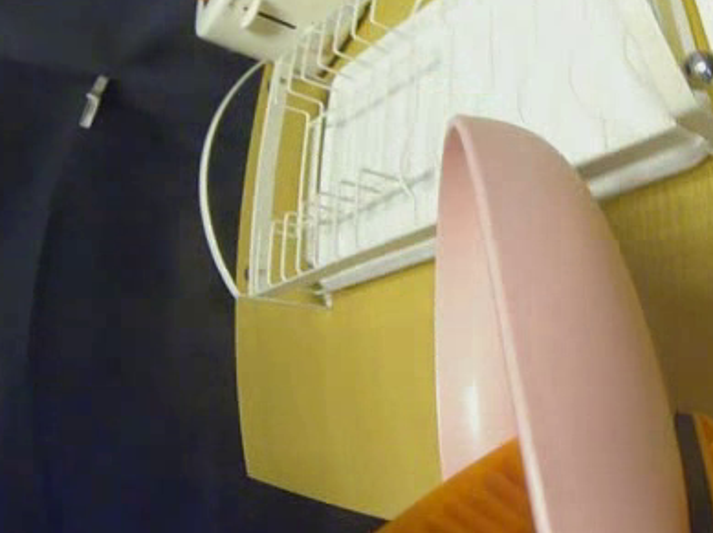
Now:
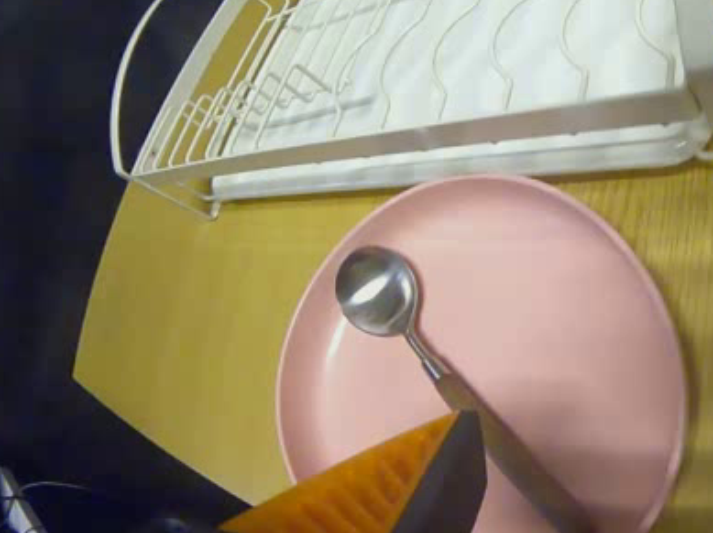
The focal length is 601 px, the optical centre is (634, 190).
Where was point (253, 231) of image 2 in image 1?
[372, 309]
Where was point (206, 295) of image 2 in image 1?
[350, 370]
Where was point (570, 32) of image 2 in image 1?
[574, 73]
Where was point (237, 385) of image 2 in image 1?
[405, 436]
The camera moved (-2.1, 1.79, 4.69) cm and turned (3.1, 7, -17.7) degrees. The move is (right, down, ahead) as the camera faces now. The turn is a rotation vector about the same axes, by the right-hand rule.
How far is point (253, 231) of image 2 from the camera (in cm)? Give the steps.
In image 1: (372, 309)
Lens distortion: too large to triangulate
Depth by eye ≈ 33.7 cm
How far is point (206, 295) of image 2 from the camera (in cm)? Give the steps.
In image 1: (350, 370)
Lens distortion: too large to triangulate
Depth by eye ≈ 33.3 cm
